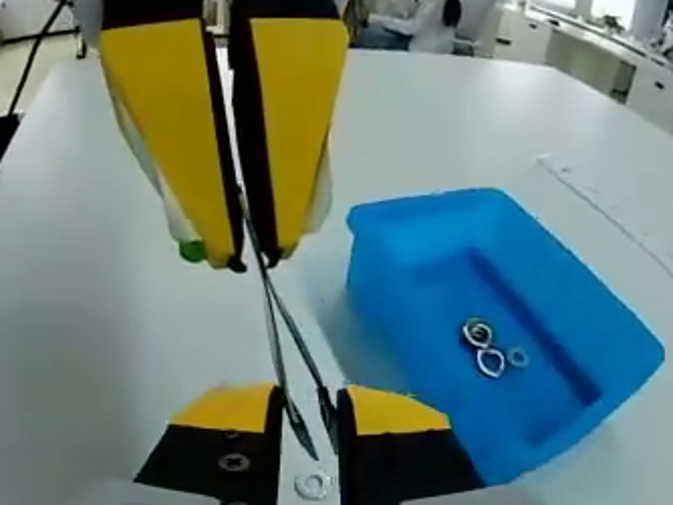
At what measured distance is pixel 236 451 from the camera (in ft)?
0.258

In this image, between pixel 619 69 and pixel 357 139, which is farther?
pixel 619 69

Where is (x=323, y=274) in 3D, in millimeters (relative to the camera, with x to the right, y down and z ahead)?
(-8, 14, 271)

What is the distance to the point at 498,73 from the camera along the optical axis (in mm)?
785

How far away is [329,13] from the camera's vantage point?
0.089 metres

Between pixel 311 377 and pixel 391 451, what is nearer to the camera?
pixel 391 451

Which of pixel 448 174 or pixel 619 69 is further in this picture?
pixel 619 69

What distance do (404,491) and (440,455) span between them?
1.3 cm

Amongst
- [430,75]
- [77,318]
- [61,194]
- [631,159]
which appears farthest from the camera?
[430,75]

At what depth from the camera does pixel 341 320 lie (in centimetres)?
24.4

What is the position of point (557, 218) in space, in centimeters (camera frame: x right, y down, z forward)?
(20.9, -2.7, 36.5)

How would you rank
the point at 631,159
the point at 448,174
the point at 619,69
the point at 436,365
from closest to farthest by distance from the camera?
1. the point at 436,365
2. the point at 448,174
3. the point at 631,159
4. the point at 619,69

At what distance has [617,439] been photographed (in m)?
0.190

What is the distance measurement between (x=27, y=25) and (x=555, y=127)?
179.41 inches

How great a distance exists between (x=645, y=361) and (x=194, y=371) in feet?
0.777

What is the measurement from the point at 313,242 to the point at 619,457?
24.4 cm

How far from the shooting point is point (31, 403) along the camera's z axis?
16.2 centimetres

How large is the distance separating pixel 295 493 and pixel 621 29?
585.4 cm

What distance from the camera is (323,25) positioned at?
0.289ft

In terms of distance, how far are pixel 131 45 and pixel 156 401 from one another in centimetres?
16.6

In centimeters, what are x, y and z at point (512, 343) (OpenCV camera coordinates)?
(10.7, 5.8, 24.2)

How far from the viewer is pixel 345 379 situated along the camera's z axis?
213mm

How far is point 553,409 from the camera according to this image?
20.6cm
